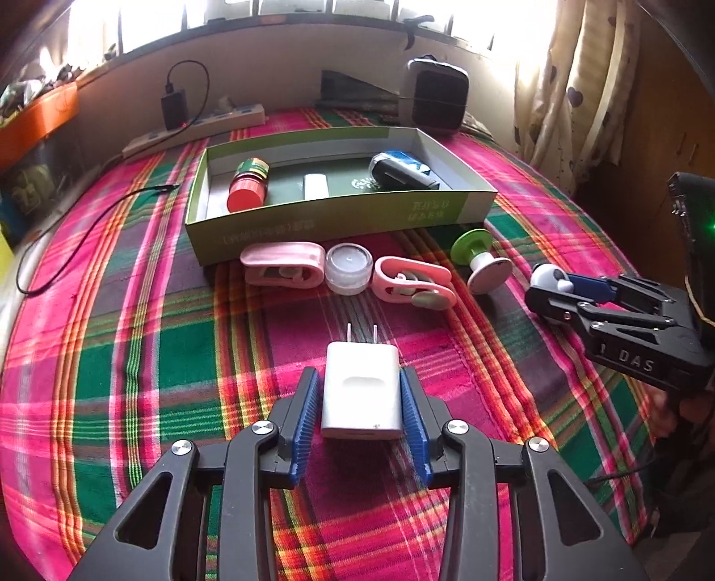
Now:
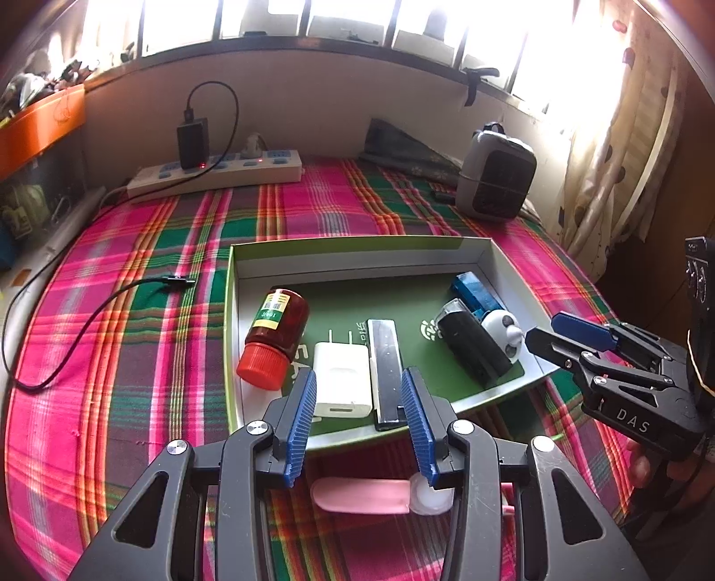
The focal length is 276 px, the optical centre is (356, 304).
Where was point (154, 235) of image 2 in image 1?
[148, 173]
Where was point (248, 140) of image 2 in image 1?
[219, 101]
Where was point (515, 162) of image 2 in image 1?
[444, 78]
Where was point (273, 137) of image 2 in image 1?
[240, 98]
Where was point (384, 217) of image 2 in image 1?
hidden
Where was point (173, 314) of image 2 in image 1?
[161, 204]
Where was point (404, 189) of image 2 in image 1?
[354, 119]
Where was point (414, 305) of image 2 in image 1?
[348, 172]
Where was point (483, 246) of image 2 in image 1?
[411, 134]
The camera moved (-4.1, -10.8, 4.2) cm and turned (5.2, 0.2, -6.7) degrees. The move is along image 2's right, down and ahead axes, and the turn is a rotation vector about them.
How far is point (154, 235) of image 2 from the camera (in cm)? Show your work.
Same point in image 1: (148, 173)
Lens distortion: too large to triangulate
Depth by eye ≈ 23.0 cm
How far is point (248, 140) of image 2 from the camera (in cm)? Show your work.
Same point in image 1: (219, 101)
Lens distortion: too large to triangulate
Depth by eye ≈ 31.9 cm
